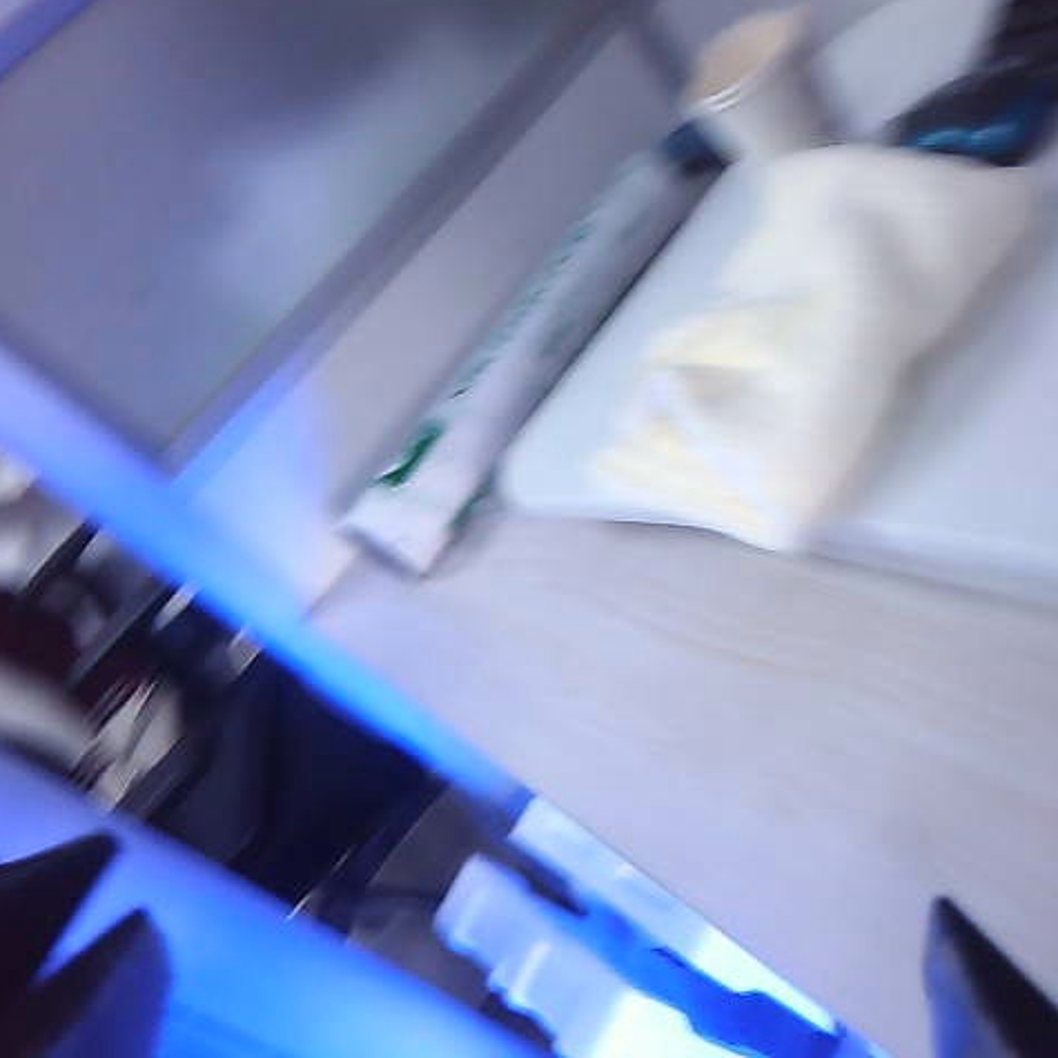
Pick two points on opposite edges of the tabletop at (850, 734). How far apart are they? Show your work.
Real span ≈ 17.7 cm
Opposite edges: (799, 986), (883, 574)
Span in the image = √((883 - 799)² + (986 - 574)²) = 420 px
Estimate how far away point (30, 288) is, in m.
0.69
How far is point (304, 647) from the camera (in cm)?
80.1
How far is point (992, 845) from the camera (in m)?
0.34
